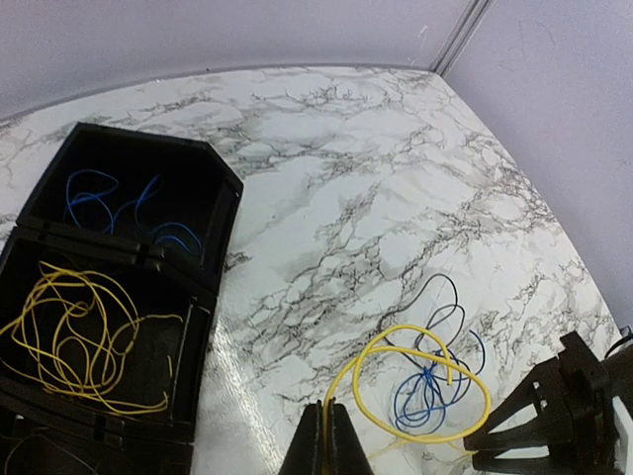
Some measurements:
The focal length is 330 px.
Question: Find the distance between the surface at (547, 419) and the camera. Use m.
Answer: about 0.153 m

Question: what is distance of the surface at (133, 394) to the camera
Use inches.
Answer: about 8.9 in

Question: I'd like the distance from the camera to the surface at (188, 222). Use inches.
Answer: about 12.5 in

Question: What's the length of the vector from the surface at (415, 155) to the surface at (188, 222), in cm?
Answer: about 33.8 cm

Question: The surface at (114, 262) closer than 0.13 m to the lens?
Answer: no

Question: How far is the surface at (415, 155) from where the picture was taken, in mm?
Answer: about 480 mm

